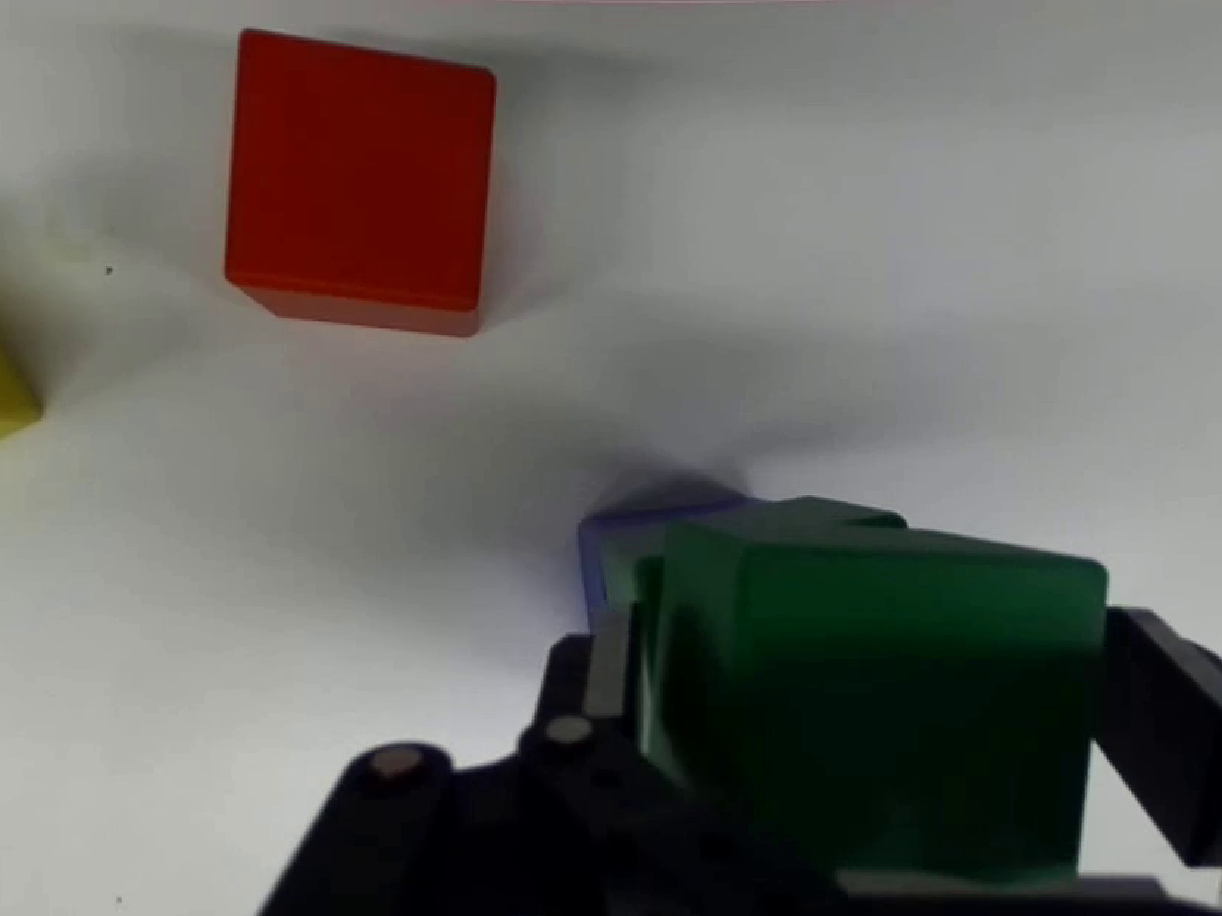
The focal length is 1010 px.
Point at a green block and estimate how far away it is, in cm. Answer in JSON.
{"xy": [877, 652], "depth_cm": 12.9}
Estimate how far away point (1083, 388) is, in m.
0.29
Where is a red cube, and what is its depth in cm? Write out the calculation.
Location: (361, 122)
Edge pixels: (231, 173), (487, 192)
Size in the image = sqrt((487 - 231)^2 + (192 - 173)^2) = 257 px
True size: about 5.0 cm
Depth = focal length * true size / size in the image = 1010 * 5.0 / 257 = 19.6 cm
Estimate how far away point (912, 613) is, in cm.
13.0
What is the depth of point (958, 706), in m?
0.13
